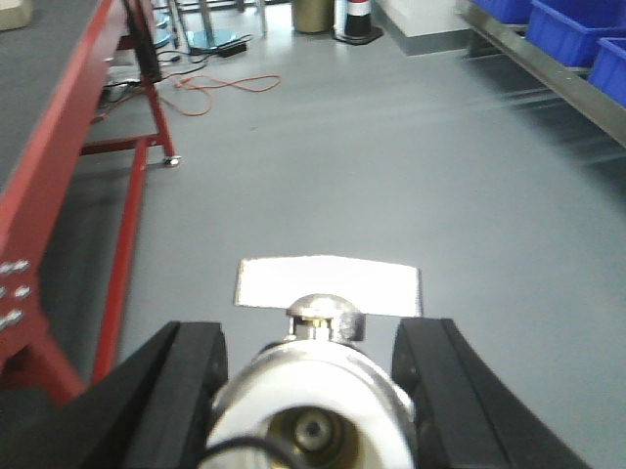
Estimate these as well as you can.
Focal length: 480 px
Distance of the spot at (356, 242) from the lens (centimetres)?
approximately 166.7 cm
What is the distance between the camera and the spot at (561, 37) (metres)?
approximately 1.825 m
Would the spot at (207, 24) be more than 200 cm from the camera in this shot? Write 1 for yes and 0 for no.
1
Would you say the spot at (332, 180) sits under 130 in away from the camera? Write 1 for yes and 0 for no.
1
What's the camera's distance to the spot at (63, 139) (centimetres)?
approximately 92.5 cm
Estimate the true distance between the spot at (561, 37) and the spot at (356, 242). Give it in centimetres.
approximately 110.2 cm
